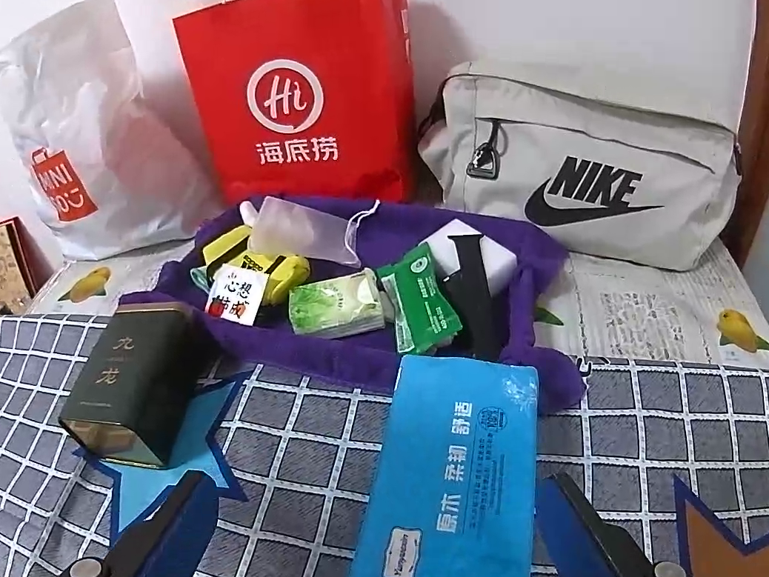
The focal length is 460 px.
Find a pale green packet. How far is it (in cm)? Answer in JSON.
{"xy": [341, 307], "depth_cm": 36.7}
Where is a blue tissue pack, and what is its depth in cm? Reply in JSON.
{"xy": [444, 550], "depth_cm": 20.2}
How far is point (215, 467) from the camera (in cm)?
30.8
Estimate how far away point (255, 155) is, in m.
0.47
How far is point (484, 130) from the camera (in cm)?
41.4
